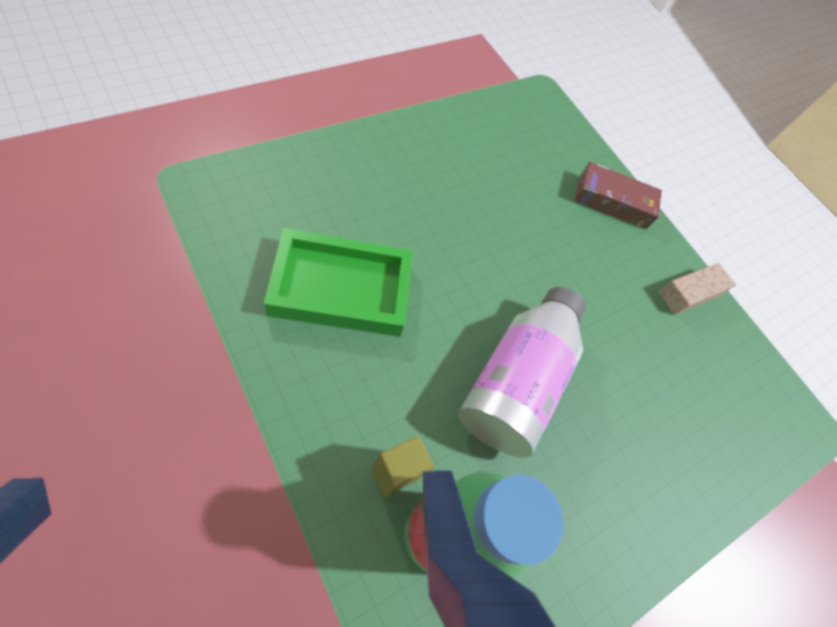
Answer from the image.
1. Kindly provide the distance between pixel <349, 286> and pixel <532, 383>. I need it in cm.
14
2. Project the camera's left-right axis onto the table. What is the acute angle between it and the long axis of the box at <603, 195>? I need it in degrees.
19
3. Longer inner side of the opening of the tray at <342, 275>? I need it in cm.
8
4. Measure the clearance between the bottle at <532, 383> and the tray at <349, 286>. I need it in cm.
6
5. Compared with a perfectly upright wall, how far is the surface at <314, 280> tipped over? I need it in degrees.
90
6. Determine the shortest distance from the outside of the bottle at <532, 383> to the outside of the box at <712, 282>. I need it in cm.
9
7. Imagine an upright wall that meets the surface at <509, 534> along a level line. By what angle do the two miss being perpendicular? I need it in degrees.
0
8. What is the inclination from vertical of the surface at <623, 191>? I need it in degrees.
90
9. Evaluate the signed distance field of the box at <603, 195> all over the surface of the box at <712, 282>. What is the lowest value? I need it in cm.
6
